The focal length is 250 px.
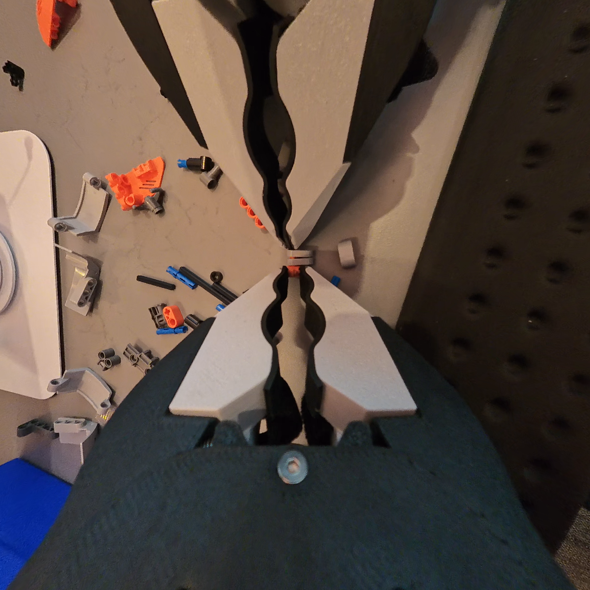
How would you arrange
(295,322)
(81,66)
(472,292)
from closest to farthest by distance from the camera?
(472,292)
(295,322)
(81,66)

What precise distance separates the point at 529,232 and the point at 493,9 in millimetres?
111

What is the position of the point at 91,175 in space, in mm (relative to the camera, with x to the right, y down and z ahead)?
(-145, -85, 176)

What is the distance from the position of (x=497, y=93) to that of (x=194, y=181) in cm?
16.7

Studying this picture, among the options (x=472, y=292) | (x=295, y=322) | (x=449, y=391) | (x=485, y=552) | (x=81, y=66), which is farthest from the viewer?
(x=81, y=66)

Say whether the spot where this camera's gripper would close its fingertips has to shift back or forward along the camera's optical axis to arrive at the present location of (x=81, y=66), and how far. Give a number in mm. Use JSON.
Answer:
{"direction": "forward", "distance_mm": 30}

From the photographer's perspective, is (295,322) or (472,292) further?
(295,322)

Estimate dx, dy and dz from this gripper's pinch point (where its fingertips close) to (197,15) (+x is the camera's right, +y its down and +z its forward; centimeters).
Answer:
(-2.8, -6.3, -8.2)

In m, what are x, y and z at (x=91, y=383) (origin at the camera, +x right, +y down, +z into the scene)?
(-0.169, 0.073, 0.205)

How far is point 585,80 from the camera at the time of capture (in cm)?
9.7

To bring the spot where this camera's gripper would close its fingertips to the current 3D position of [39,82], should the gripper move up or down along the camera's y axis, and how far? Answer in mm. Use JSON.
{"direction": "up", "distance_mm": 150}

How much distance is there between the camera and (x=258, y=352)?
0.08 m

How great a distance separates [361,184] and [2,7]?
318 millimetres

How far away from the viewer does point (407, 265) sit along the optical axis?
0.14 meters

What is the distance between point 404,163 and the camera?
0.13 metres

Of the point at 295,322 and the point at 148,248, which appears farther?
the point at 148,248

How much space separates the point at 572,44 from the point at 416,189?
7.0 cm

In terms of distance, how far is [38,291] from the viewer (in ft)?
0.69

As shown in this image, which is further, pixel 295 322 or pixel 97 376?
pixel 97 376

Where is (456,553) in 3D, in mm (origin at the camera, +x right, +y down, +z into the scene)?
(26, 41, 39)

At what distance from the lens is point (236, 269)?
16.6 cm

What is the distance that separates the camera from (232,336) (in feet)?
0.28

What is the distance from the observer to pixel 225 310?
0.10 m

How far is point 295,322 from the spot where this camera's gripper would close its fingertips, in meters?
0.03

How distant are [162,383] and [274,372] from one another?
0.105ft

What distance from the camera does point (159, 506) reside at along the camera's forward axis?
0.144 ft

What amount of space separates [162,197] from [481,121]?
18.8cm
